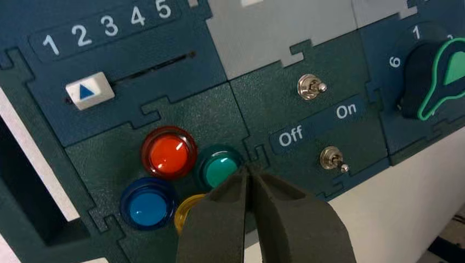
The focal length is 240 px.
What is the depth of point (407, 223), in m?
0.320
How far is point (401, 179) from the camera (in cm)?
30.4
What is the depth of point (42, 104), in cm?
12.1
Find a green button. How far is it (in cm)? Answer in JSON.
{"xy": [221, 166], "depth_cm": 14.2}
